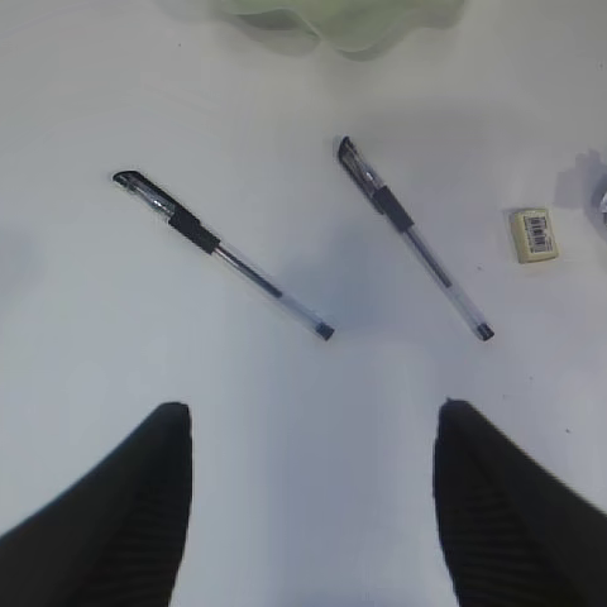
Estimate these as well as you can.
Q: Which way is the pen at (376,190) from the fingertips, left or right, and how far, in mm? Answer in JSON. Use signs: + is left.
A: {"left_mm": -40}
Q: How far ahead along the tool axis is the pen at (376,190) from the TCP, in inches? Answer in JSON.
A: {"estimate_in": 10.7}
